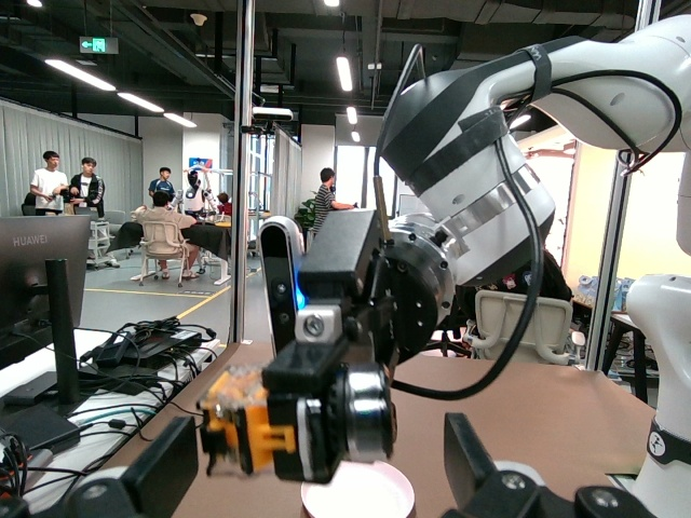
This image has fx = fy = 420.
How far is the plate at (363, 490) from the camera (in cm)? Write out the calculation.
Real span ≈ 18.5 cm
Edges: (301, 489), (412, 489)
Apparent span = 412 − 301 = 111 px
Depth = focal length × real span / apparent span = 420 × 18.5 / 111 = 70.0 cm
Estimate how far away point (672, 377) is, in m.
0.683
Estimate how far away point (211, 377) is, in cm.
115.8
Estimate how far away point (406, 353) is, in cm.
33.2
